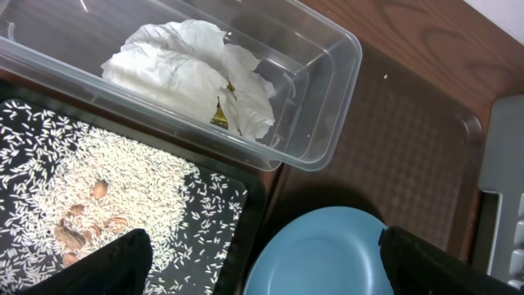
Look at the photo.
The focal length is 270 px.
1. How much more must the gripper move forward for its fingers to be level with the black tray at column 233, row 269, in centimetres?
Approximately 13.0 cm
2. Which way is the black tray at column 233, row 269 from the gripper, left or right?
Left
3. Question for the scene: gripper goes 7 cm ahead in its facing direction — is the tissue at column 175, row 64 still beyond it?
Yes
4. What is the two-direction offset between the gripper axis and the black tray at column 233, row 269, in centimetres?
Left by 3.3 cm and down by 17.3 cm
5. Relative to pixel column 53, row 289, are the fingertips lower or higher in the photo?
Higher
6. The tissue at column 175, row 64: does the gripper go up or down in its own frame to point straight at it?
Up
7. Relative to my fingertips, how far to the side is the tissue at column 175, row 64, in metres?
Left by 0.073 m
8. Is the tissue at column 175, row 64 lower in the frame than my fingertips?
No
